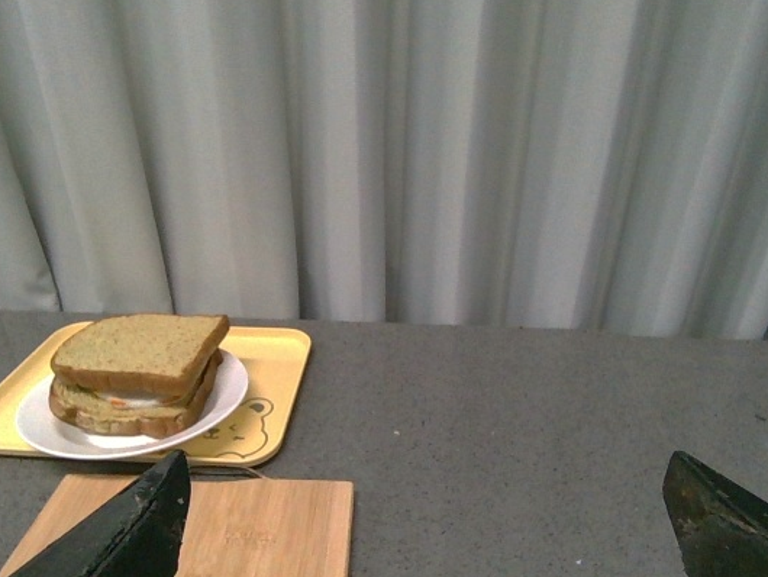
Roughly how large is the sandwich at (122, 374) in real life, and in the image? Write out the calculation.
Real size ≈ 13.7 cm
Edge pixels: (54, 373), (215, 376)
Size in pixels = sqrt((215 - 54)^2 + (376 - 373)^2) = 161 px
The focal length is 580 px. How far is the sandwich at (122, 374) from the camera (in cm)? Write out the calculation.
Depth = focal length * real size / size in pixels = 580 * 13.7 / 161 = 49.4 cm
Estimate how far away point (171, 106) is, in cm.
61.6
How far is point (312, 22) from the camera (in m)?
0.572
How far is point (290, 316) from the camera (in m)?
0.744
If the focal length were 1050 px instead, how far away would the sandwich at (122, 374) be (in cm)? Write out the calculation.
Depth = focal length * real size / size in pixels = 1050 * 13.7 / 161 = 89.3 cm
